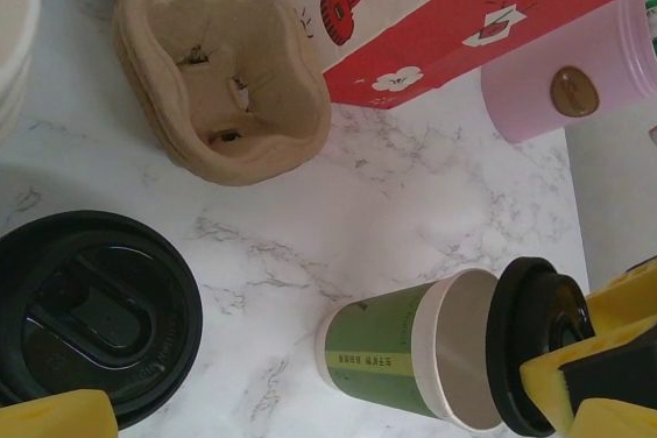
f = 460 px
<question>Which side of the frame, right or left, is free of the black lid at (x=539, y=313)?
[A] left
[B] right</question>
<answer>A</answer>
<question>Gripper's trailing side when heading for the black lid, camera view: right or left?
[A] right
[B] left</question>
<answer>B</answer>
